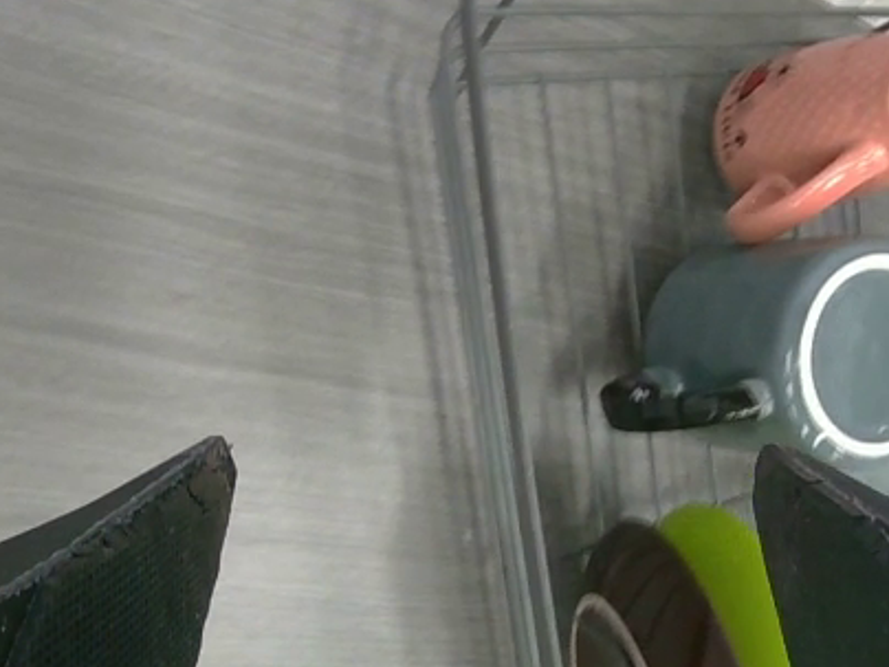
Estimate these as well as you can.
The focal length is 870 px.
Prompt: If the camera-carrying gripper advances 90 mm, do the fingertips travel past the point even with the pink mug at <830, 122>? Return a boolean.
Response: false

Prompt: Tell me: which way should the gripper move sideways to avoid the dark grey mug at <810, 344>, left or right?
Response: left

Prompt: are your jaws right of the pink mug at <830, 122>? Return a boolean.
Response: false

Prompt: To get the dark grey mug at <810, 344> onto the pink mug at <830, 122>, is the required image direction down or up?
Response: up

